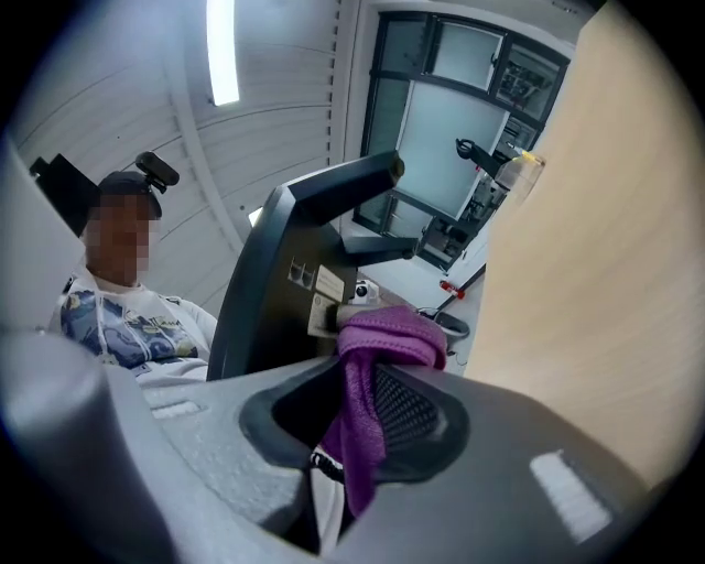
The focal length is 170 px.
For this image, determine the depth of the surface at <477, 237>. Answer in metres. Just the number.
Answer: 2.035
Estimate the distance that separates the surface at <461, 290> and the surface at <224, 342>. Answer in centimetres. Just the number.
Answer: 298.5
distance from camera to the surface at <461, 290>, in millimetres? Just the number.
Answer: 2473
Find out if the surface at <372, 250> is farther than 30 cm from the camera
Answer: no
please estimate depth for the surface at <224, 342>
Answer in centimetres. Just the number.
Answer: 7.5
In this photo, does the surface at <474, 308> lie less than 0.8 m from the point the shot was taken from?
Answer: no
